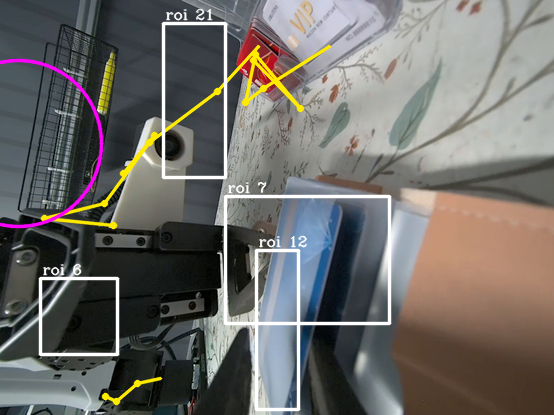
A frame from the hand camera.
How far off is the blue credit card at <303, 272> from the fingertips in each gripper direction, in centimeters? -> 1.0 cm to the right, 2.5 cm up, 0.8 cm forward.
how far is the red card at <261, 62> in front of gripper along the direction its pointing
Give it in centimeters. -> About 20.2 cm.
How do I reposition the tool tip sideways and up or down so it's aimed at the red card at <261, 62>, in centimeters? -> 1.5 cm to the left, 9.2 cm up.
